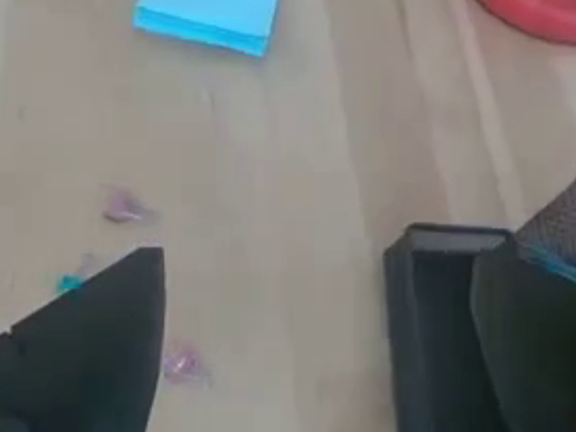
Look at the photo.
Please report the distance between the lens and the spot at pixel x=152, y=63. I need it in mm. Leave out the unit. 372
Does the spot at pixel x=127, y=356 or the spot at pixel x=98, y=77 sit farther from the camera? spot at pixel x=98, y=77
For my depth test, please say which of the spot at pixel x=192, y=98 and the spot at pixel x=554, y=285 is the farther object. spot at pixel x=192, y=98
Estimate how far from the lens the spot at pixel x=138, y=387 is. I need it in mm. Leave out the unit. 91
